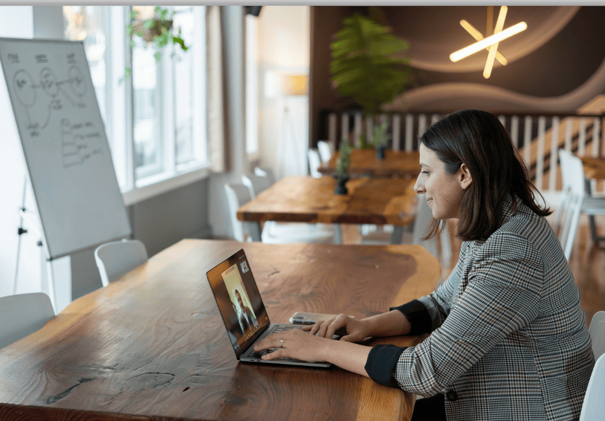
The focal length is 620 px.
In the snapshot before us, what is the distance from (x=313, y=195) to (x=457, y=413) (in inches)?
92.5

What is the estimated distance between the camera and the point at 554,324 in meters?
1.26

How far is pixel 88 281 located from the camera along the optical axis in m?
3.83

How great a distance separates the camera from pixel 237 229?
3725mm

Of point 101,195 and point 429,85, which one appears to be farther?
point 429,85

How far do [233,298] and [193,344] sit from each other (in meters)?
0.18

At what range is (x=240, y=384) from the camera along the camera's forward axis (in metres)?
1.21

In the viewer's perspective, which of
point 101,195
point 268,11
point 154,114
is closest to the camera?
point 101,195

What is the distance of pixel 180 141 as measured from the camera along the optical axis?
5.65m

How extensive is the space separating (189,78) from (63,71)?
268cm

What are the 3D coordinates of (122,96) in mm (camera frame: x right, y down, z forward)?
(-1249, -792, 4331)

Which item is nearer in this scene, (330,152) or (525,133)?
(330,152)

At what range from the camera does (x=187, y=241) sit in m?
2.58

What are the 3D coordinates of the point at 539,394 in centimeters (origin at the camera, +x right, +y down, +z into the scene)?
(49, 38, 128)

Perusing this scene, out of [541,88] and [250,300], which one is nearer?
[250,300]

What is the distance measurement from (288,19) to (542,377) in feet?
23.8

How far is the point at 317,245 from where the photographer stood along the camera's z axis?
99.2 inches

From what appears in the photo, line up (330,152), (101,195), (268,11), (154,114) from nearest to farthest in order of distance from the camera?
(101,195) → (154,114) → (330,152) → (268,11)

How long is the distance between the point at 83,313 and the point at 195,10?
4.52m

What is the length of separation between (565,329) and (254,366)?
2.11 ft

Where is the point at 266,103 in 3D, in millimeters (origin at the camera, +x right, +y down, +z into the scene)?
(-474, -1397, 8166)

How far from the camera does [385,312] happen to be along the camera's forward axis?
1.62 metres

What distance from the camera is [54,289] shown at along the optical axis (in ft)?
9.80
